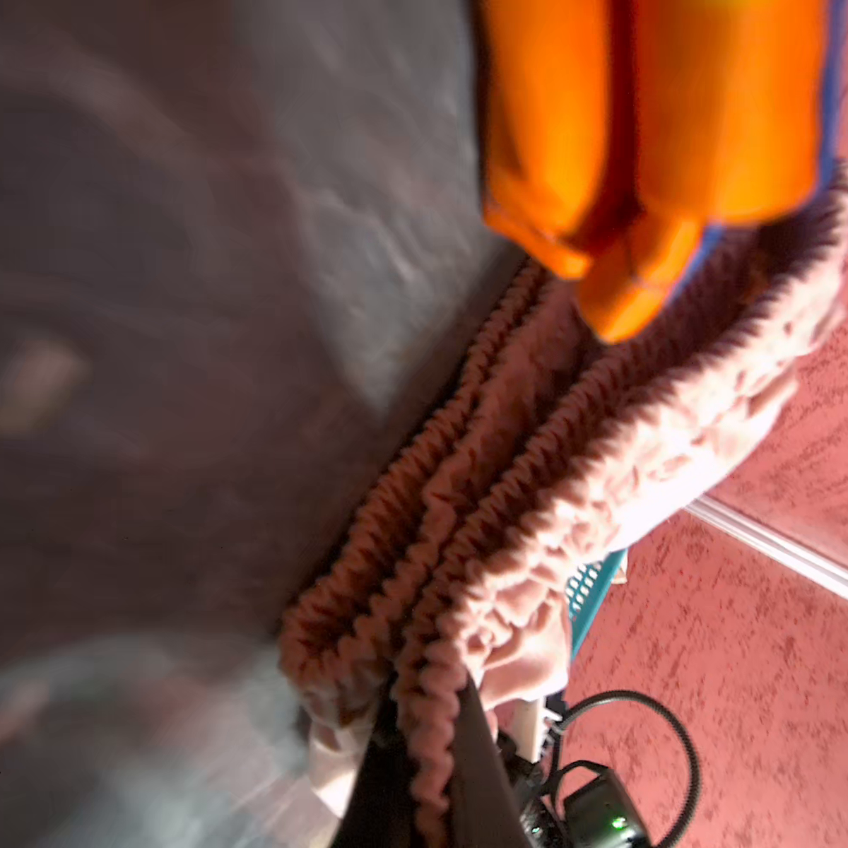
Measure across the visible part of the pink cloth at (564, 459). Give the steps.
Actual size ≈ 4.6 cm
Edge pixels: (459, 385), (657, 524)
Size in pixels = √((657 - 459)² + (524 - 385)²) = 242 px
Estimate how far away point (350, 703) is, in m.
0.07
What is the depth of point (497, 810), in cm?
6.1
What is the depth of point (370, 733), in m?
0.08
